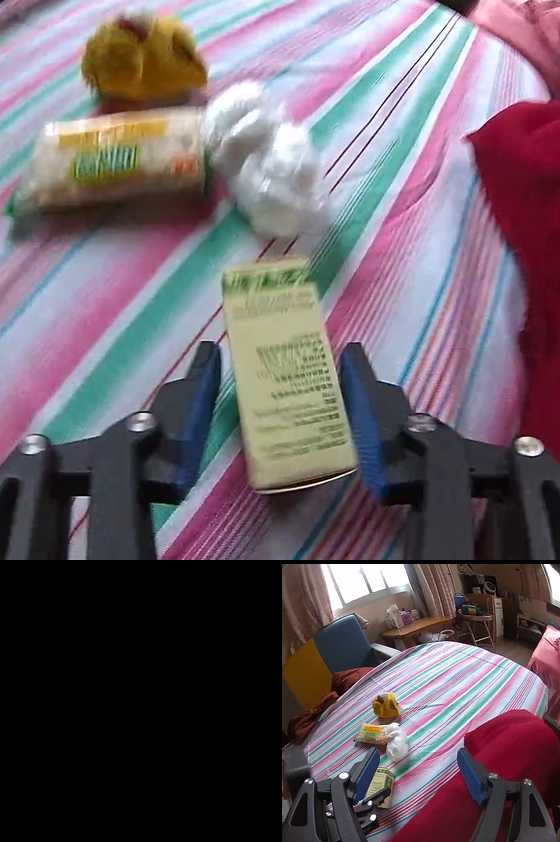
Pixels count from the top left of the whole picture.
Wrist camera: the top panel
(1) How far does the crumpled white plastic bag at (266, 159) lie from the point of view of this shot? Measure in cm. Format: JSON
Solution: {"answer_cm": 15.3}
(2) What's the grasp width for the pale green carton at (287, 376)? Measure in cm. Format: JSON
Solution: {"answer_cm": 3.1}
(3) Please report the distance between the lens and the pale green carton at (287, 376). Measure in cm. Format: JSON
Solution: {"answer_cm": 10.7}
